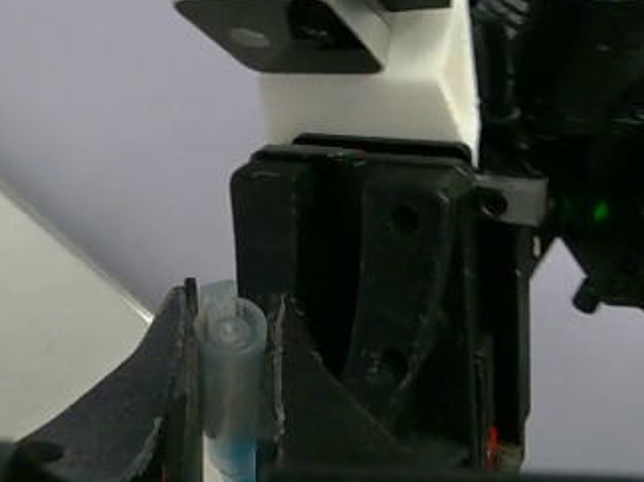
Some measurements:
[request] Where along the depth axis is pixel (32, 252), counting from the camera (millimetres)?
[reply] 763mm
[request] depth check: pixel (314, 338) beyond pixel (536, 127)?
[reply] No
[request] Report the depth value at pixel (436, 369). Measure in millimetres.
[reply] 193mm
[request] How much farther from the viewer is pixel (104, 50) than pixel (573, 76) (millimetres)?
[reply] 550mm
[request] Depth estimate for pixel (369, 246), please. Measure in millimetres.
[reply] 179mm
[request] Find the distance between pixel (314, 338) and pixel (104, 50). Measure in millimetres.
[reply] 663mm
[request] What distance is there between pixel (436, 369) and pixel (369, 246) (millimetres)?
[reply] 38mm
